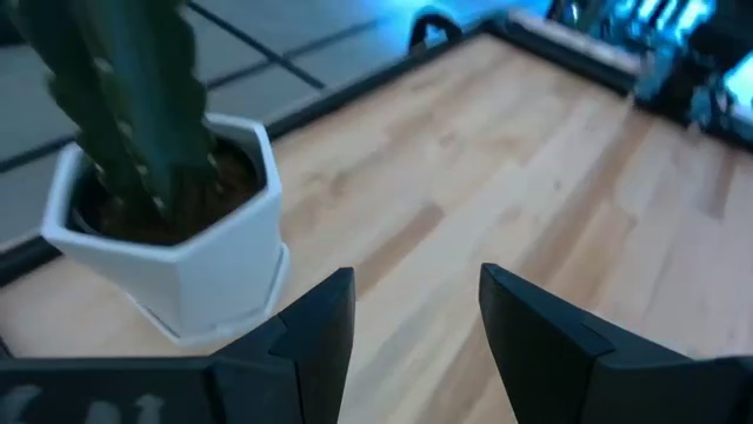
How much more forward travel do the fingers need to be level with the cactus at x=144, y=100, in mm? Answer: About 93 mm.
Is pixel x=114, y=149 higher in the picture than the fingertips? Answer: Yes.
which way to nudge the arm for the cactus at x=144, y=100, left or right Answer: Left.
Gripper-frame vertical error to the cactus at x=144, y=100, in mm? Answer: Up 45 mm.
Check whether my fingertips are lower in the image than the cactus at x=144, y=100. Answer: Yes.
